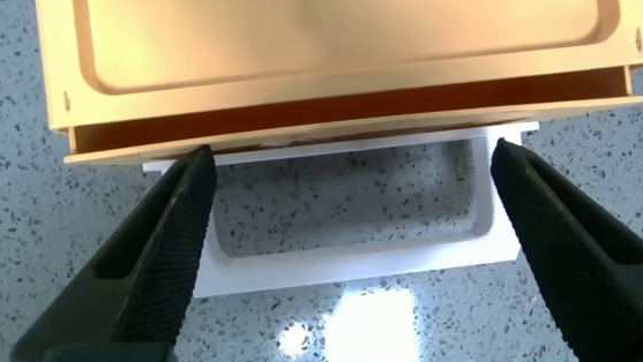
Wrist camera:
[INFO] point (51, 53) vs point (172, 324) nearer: Point (172, 324).
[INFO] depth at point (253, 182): 191 mm.
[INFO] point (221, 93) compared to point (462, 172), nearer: Point (221, 93).
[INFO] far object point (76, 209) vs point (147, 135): Point (76, 209).
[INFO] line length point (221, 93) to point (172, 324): 65 mm.
